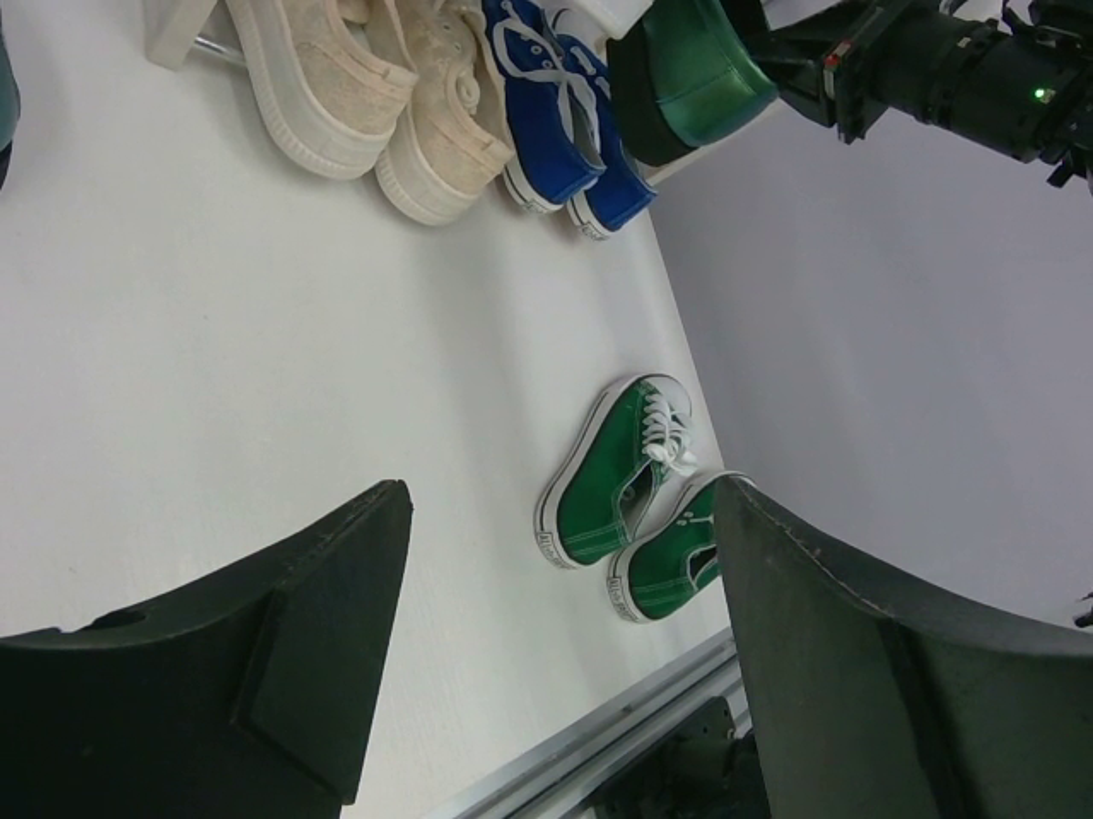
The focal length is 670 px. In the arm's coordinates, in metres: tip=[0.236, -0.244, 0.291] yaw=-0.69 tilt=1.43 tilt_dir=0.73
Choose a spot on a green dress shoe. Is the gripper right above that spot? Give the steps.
Green dress shoe: at (689, 86)
Spot straight below the gripper: (149, 638)
Error right in the image ≈ 0.157 m
Error up in the image ≈ 0.339 m
Image right, in the arm's axes = (cos(yaw), sin(yaw)) = (cos(-0.69), sin(-0.69)) = (0.771, -0.637)
Image up, in the arm's axes = (-sin(yaw), cos(yaw)) = (0.637, 0.771)
Move = error right * image right + error up * image up = 0.157 * (0.771, -0.637) + 0.339 * (0.637, 0.771) = (0.337, 0.161) m
New position = tip + move = (0.236, -0.244) + (0.337, 0.161) = (0.573, -0.083) m
Distance to move = sqrt(0.337^2 + 0.161^2) = 0.373 m
Lined up (within 0.02 m)? 0.373 >= 0.02, so no
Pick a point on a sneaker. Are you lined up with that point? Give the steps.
Sneaker: at (632, 444)
Spot straight below the gripper: (149, 638)
Error right in the image ≈ 0.312 m
Error up in the image ≈ 0.193 m
Image right, in the arm's axes = (cos(yaw), sin(yaw)) = (cos(-0.69), sin(-0.69)) = (0.771, -0.637)
Image up, in the arm's axes = (-sin(yaw), cos(yaw)) = (0.637, 0.771)
Move = error right * image right + error up * image up = 0.312 * (0.771, -0.637) + 0.193 * (0.637, 0.771) = (0.363, -0.050) m
New position = tip + move = (0.236, -0.244) + (0.363, -0.050) = (0.599, -0.294) m
Distance to move = sqrt(0.363^2 + (-0.050)^2) = 0.366 m
Lined up (within 0.02 m)? 0.366 >= 0.02, so no
